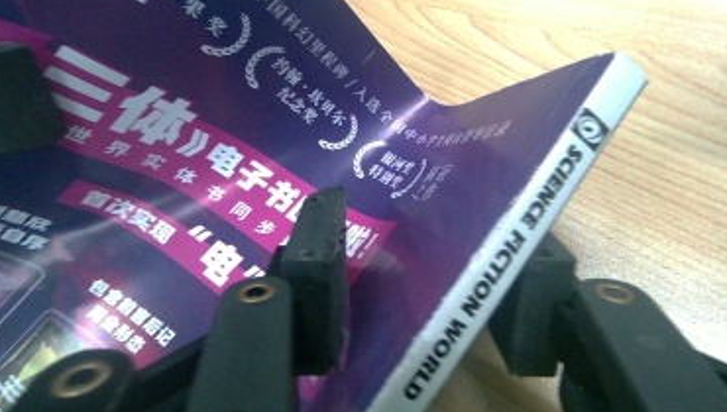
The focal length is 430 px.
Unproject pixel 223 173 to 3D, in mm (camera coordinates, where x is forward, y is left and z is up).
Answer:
(131, 43, 10)

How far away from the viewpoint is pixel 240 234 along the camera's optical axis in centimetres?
12.8

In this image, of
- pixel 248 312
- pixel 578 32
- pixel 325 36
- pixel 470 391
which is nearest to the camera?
pixel 248 312

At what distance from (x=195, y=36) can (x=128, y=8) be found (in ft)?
0.051

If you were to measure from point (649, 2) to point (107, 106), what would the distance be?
17.1cm

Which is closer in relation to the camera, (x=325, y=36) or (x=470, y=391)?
(x=470, y=391)

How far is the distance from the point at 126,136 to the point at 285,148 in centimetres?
4.4

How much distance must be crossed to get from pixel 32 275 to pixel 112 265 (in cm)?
1.9

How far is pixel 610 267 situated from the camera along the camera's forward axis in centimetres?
10.6

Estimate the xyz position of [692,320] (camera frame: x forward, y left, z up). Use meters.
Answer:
(0.095, -0.075, -0.026)

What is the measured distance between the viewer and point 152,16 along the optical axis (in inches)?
3.97

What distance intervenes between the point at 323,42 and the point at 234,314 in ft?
0.291

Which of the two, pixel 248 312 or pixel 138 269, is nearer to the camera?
pixel 248 312

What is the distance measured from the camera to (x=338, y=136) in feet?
0.416

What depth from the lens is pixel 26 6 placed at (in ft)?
0.297

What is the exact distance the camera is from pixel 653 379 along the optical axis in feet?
0.163

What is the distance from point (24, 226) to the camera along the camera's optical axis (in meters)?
0.121

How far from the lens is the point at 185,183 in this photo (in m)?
0.129

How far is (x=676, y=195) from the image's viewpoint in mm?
109

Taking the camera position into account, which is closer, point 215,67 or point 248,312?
point 248,312

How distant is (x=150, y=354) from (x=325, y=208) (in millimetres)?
58

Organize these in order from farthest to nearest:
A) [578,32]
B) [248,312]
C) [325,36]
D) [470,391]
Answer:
[578,32] > [325,36] > [470,391] > [248,312]

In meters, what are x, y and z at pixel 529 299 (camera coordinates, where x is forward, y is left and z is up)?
(0.068, -0.027, -0.015)
